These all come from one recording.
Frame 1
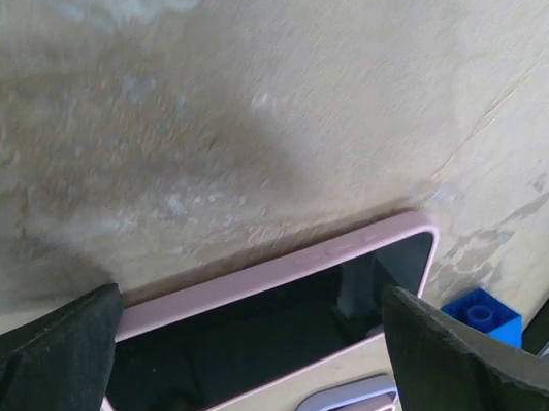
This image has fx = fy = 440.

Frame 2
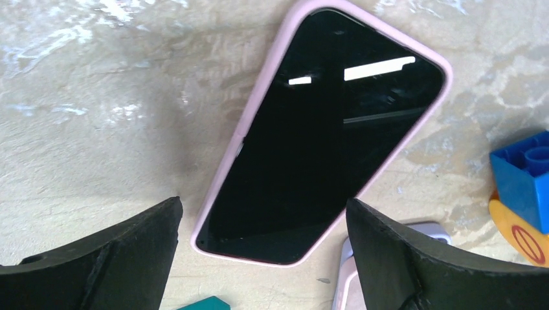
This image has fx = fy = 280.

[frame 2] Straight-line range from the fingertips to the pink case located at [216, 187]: 2.6 cm.
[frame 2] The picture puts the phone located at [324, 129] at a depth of 12.5 cm.
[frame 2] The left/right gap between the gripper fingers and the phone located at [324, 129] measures 2.9 cm to the right.
